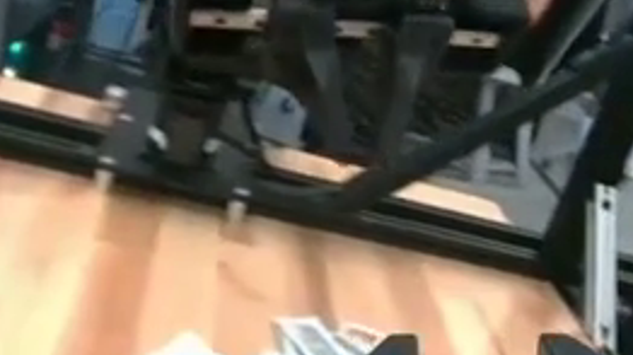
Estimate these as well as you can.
<question>what is distance of the spot at pixel x=15, y=233 to the camera
Use centimeters. Leave out the unit.</question>
<answer>54.9</answer>
<question>Camera distance of the spot at pixel x=346, y=102 (centimeters)? Leave out the unit.</question>
<answer>40.2</answer>
<question>Say the depth of the spot at pixel x=310, y=206. Use centimeters. Leave out the unit.</question>
<answer>68.6</answer>
<question>Find the distance between the spot at pixel x=351, y=274 and the camera. Use centimeters. Leave out the unit.</question>
<answer>62.9</answer>
<question>From where this photo was taken, how far away is the spot at pixel x=431, y=317 (centimeters)? Leave out the unit.</question>
<answer>60.1</answer>
